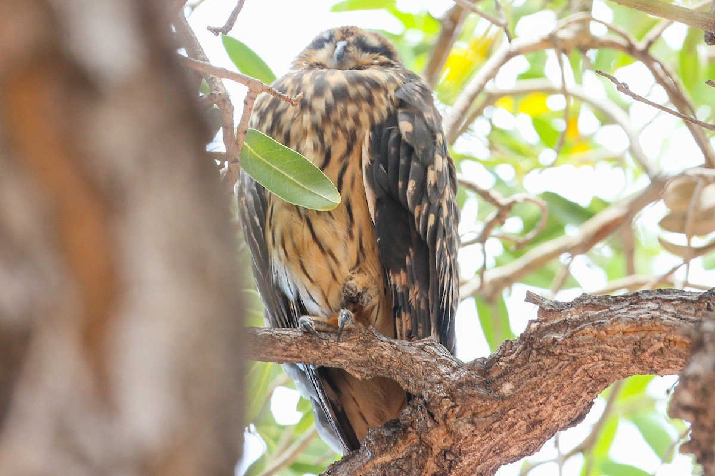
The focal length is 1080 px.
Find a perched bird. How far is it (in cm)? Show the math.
Position in the image: (367, 224)
Edge pixels: (353, 26), (358, 446)
Apparent size = sqrt((358 - 353)^2 + (446 - 26)^2) = 420 px
True size ≈ 33.0 cm
Depth = focal length * true size / apparent size = 1080 * 33.0 / 420 = 84.9 cm
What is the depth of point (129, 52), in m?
0.410
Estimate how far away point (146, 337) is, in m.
0.408
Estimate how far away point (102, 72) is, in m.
0.406
